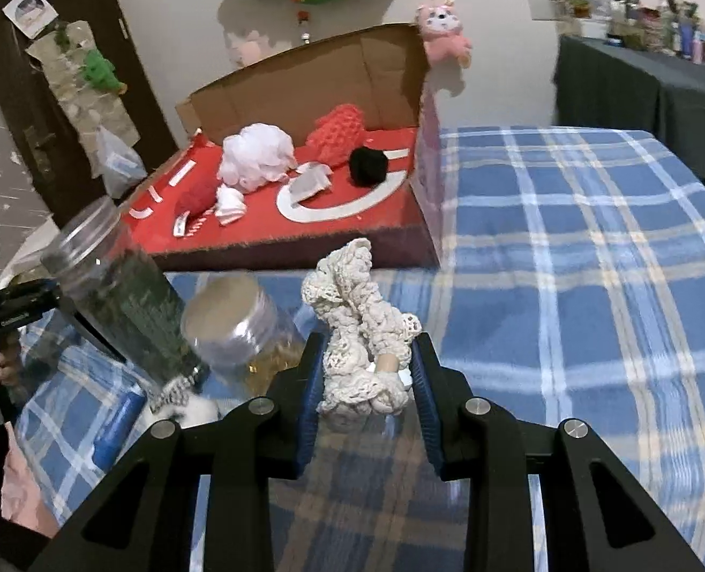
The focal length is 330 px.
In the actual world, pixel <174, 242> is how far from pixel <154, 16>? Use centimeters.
Approx. 154.1 centimeters.
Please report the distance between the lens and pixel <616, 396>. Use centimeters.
Approx. 11.3 centimeters.
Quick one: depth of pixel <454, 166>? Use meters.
Approx. 0.295 meters.
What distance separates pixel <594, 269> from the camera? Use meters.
Approx. 0.169 meters.
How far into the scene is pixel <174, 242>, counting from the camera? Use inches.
Approx. 13.6 inches.
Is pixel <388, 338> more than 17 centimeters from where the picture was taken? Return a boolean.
False
